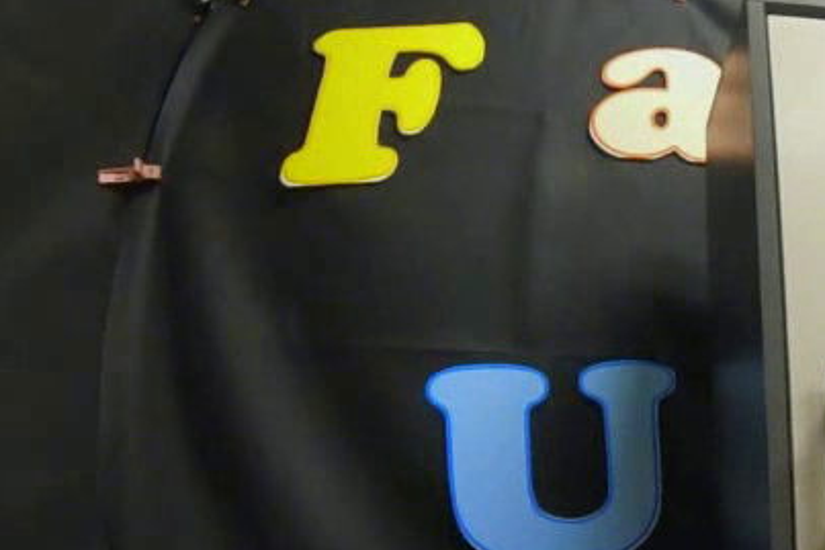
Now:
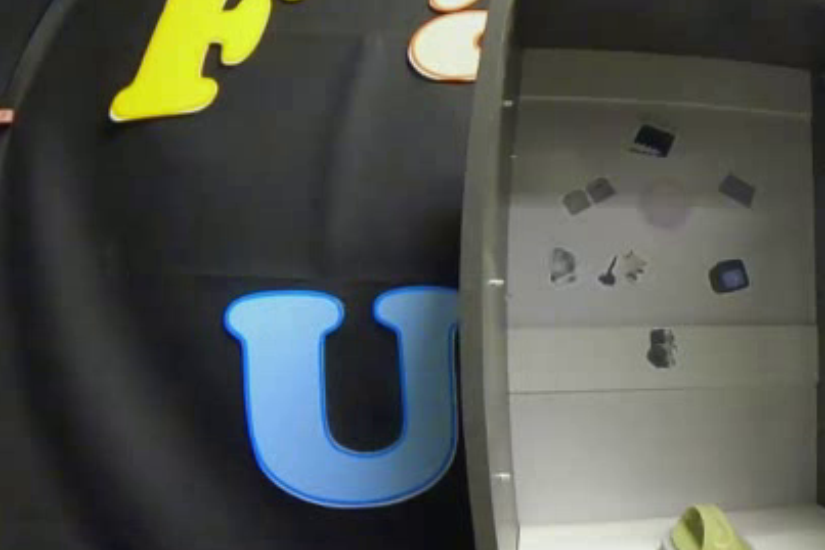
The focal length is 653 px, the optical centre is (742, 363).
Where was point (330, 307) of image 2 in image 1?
[534, 380]
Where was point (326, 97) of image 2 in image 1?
[511, 171]
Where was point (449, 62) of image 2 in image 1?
[630, 140]
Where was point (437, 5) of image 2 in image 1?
[609, 81]
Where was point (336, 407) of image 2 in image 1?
[542, 477]
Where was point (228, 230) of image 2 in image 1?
[422, 302]
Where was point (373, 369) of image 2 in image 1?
[579, 439]
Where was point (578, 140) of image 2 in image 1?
hidden
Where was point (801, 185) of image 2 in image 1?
out of view
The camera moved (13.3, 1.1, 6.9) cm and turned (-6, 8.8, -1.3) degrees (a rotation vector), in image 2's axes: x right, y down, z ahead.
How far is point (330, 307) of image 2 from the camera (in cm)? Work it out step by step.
In image 1: (534, 380)
Lens distortion: too large to triangulate
Depth ≈ 74.5 cm
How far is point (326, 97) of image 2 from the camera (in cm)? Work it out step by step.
In image 1: (511, 171)
Lens distortion: too large to triangulate
Depth ≈ 72.7 cm
